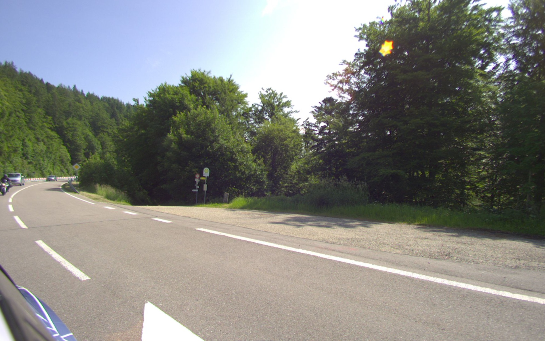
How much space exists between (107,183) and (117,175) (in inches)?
73.6

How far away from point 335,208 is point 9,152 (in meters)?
74.2

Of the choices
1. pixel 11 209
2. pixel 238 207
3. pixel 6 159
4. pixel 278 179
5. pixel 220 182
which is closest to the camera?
pixel 11 209

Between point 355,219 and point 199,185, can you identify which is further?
point 199,185

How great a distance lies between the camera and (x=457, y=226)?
12.2 m

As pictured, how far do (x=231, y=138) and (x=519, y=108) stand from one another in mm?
20056

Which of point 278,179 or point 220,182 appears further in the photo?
point 278,179

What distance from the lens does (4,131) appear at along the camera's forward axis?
6027 centimetres

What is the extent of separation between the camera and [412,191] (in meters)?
21.1

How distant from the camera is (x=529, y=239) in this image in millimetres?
10003

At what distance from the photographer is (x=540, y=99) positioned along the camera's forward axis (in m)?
13.3

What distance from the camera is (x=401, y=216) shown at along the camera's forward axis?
14122 mm

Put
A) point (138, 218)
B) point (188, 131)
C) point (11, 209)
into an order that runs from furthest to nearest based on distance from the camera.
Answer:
point (188, 131), point (11, 209), point (138, 218)

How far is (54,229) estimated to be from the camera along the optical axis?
331 inches

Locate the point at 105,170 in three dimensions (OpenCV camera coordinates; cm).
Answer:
(-1900, 14, 3311)

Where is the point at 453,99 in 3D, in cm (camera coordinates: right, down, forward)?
(1535, -562, 2354)

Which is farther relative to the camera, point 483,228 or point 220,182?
point 220,182

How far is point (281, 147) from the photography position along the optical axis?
33049 mm

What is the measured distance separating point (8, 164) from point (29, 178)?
1448 cm

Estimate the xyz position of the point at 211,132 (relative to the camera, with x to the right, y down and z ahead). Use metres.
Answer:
(-4.98, -3.16, 24.92)

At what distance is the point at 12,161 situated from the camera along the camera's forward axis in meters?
63.6

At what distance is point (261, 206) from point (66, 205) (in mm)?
11308

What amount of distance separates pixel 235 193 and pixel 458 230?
56.4 feet
